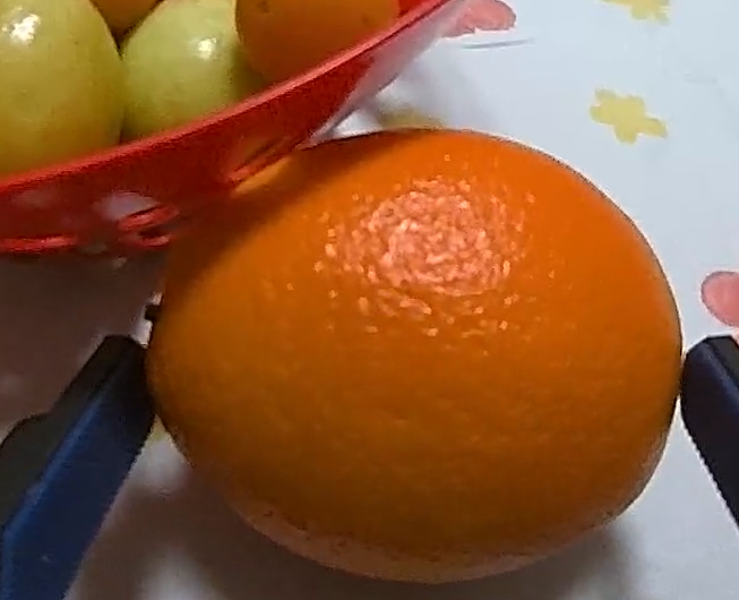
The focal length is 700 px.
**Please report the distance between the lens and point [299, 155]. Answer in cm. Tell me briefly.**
Point [299, 155] has a depth from the camera of 10.6 centimeters.

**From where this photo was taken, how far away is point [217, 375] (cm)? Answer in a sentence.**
The distance between the camera and point [217, 375] comes out to 9.6 centimeters.

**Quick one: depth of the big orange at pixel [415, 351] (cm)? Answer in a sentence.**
From where the picture was taken, the big orange at pixel [415, 351] is about 8.7 centimeters away.

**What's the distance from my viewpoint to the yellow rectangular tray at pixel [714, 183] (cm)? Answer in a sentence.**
No yellow rectangular tray in view, so I can't say.

